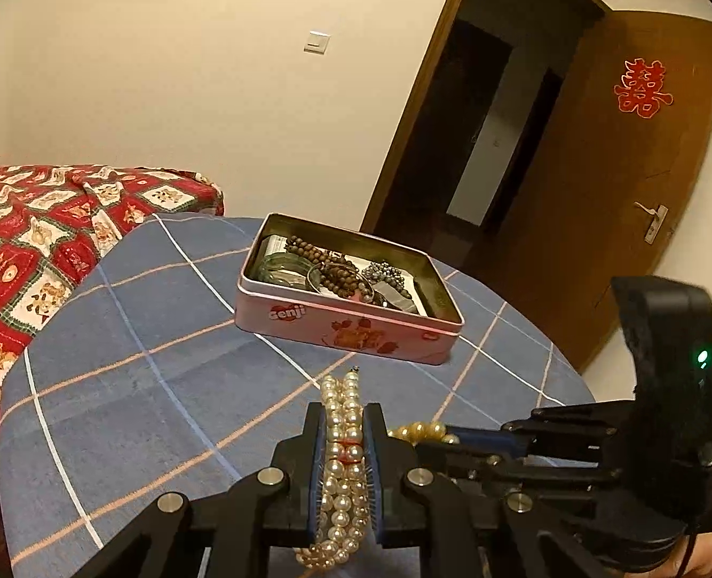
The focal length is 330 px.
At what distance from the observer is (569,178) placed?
1.239 meters

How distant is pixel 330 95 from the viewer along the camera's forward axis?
3.912 feet

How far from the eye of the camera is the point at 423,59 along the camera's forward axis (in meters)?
1.118

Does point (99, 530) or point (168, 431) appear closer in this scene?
point (99, 530)

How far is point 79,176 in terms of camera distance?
0.421 meters

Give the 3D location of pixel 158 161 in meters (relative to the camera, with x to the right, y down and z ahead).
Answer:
(-0.894, -0.619, 1.240)

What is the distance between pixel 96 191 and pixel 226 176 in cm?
105.4

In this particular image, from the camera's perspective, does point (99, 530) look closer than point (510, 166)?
Yes

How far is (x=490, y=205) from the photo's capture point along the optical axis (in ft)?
10.203

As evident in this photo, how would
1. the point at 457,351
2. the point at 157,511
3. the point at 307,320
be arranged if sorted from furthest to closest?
1. the point at 457,351
2. the point at 307,320
3. the point at 157,511

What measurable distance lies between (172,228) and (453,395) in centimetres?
34.0

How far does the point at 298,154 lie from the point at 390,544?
1437mm

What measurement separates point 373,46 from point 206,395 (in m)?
1.415

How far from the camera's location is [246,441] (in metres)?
0.173

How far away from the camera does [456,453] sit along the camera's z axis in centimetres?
14.3

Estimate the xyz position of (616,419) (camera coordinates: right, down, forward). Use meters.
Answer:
(0.144, 0.065, 0.126)

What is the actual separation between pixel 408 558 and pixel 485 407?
0.528ft

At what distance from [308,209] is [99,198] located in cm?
114.9

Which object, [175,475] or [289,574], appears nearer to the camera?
[289,574]

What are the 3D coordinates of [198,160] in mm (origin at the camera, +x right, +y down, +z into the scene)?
(-688, -595, 1274)

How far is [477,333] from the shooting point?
36.4 cm

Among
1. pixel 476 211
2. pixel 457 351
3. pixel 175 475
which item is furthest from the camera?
pixel 476 211

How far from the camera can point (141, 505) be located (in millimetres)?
111
